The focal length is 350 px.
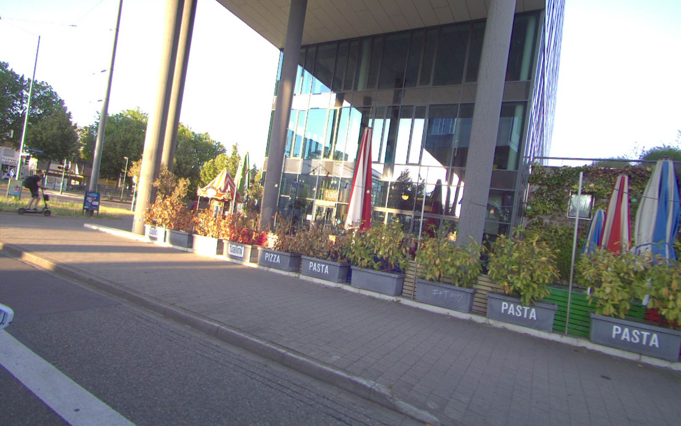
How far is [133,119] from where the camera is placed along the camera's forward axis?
67016mm

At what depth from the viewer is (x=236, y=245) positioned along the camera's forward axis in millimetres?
8941

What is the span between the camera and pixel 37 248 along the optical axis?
7381 millimetres

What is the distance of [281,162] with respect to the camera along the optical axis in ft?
42.2

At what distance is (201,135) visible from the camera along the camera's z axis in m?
76.0

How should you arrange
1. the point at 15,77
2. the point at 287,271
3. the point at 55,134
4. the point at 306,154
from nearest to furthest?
the point at 287,271 < the point at 306,154 < the point at 55,134 < the point at 15,77

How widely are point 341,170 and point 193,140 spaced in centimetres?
6546

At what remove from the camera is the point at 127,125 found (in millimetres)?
59294

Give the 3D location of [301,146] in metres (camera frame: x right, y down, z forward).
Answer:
(-2.21, -3.96, 19.05)

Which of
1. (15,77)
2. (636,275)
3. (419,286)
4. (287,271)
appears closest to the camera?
(636,275)

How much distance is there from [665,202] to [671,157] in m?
0.86

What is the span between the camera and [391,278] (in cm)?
679

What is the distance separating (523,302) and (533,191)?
47.1 ft

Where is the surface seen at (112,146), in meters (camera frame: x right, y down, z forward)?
(-37.30, -11.96, 56.85)

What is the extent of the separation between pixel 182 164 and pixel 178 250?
208ft

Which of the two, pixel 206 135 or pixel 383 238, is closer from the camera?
pixel 383 238

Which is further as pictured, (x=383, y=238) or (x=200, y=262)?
(x=200, y=262)

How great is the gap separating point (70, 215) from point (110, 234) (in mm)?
7150

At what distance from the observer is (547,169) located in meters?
17.8

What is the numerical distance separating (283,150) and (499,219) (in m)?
11.1

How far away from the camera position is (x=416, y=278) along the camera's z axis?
689cm

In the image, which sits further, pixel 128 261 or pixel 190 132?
pixel 190 132

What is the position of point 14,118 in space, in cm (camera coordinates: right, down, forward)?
(-5287, -1612, 5651)
